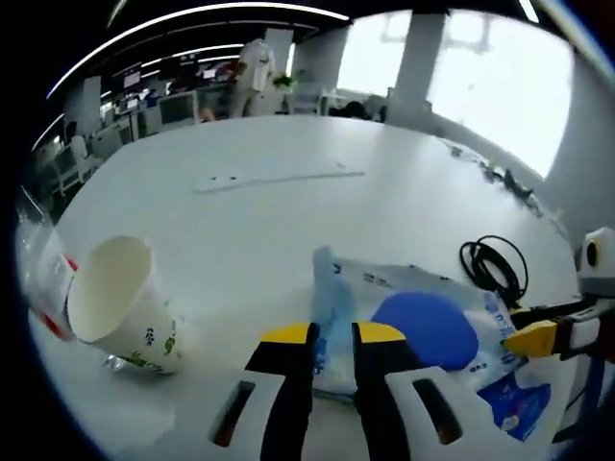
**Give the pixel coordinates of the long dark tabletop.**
I'd need a view that shows the long dark tabletop, and this one doesn't.

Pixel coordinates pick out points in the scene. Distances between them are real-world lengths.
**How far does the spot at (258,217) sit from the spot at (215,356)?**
16.0cm

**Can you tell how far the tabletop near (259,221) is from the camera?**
22.4cm

